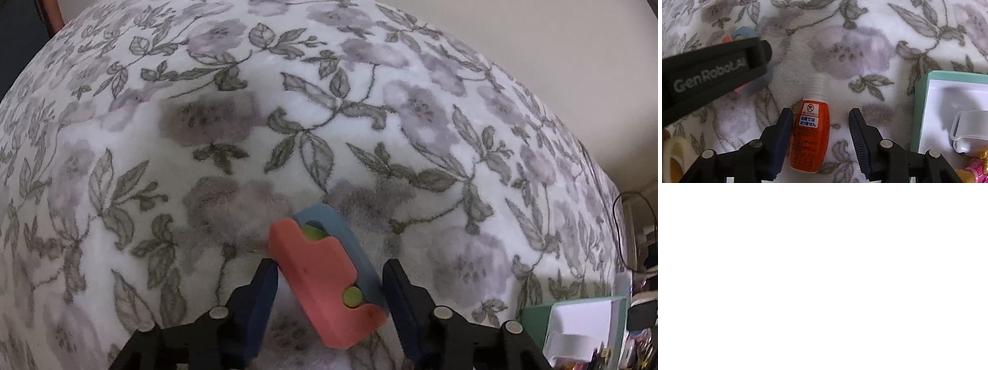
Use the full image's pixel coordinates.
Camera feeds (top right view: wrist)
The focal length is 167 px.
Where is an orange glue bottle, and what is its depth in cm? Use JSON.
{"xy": [810, 138], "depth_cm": 10.2}
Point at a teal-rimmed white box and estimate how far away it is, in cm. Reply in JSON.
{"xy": [922, 108], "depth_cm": 9.2}
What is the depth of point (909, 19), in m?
0.15
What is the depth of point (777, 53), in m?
0.16
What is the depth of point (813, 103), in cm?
11.4
